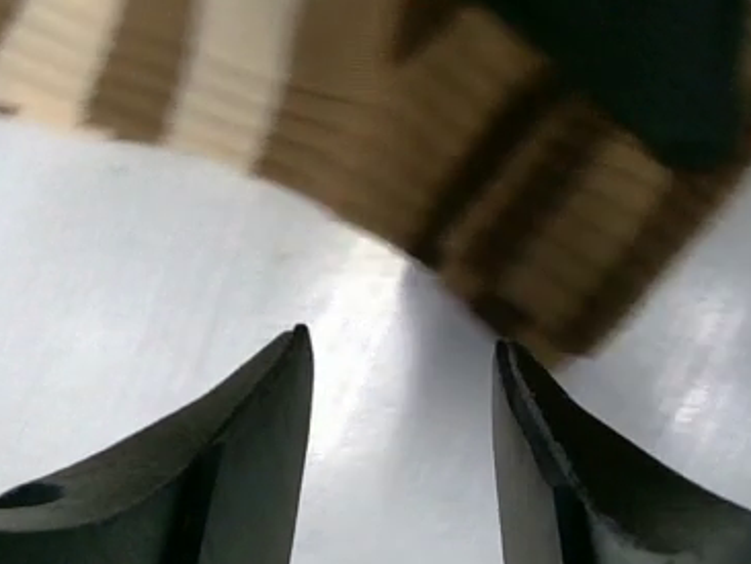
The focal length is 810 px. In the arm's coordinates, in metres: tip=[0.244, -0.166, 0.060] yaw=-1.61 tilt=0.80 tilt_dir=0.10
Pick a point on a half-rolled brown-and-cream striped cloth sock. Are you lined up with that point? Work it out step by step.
Half-rolled brown-and-cream striped cloth sock: at (280, 48)
Where the gripper would land if it went straight down: (442, 312)
Offset right in the image ≈ -0.040 m
Offset up in the image ≈ 0.064 m
Image right, in the arm's axes = (cos(yaw), sin(yaw)) = (cos(-1.61), sin(-1.61)) = (-0.039, -0.999)
Image up, in the arm's axes = (-sin(yaw), cos(yaw)) = (0.999, -0.039)
Move = offset right × image right + offset up × image up = -0.040 × (-0.039, -0.999) + 0.064 × (0.999, -0.039) = (0.065, 0.037) m
Goal = tip + move = (0.244, -0.166) + (0.065, 0.037) = (0.309, -0.129) m
Distance to move = √(0.065² + 0.037²) = 0.075 m
Lined up (within 0.02 m)? 0.075 ≥ 0.02, so no
